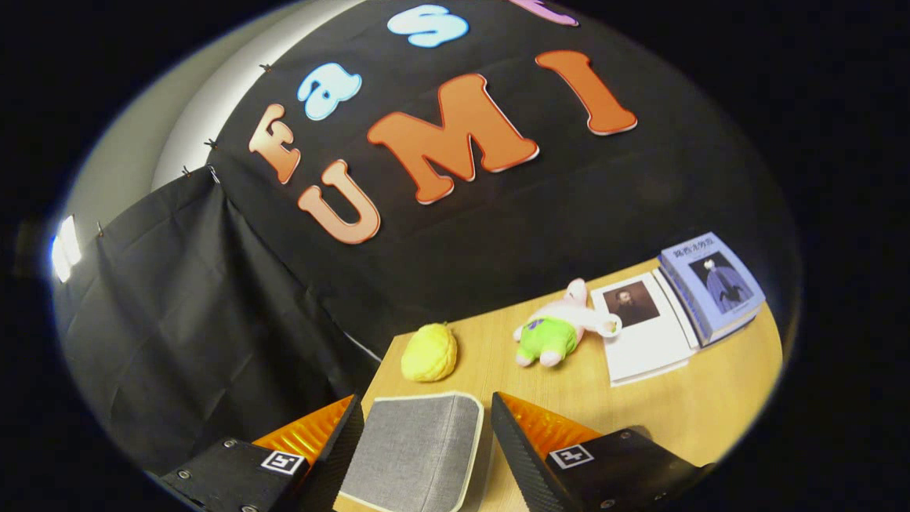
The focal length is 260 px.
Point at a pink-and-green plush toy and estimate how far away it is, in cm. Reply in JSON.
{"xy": [556, 328], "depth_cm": 44.1}
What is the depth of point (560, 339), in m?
0.428
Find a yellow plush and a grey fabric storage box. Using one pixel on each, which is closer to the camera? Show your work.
Yellow plush: pixel (429, 353), depth ≈ 61.4 cm
Grey fabric storage box: pixel (415, 455), depth ≈ 30.2 cm
Compare the depths: 30.2 < 61.4
Closer: grey fabric storage box
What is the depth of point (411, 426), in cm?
35.4
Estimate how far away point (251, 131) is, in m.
0.662
